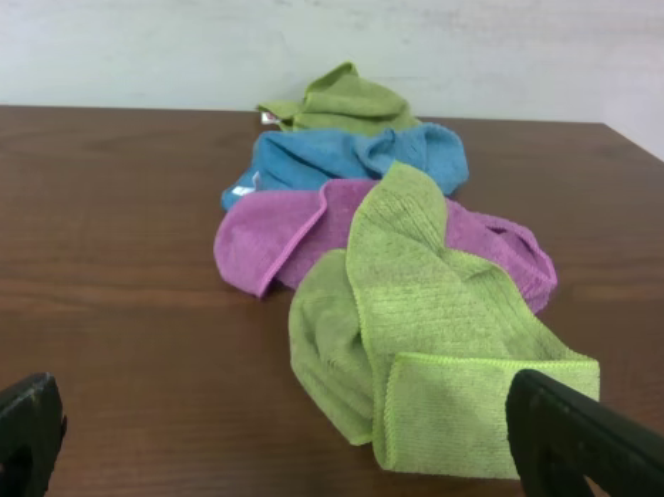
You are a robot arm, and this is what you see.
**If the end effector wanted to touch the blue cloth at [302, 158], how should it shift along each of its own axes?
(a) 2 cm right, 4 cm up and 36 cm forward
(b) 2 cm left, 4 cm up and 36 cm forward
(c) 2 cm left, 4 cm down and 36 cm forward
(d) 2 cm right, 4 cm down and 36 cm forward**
d

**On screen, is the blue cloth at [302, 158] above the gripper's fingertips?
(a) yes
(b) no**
a

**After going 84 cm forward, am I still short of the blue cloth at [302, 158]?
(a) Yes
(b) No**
b

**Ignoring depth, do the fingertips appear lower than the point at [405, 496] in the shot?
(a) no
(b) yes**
a

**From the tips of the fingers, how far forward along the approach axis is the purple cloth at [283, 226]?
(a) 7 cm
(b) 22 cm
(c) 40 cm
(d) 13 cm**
b

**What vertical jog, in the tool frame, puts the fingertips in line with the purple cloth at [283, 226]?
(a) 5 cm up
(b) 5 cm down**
b

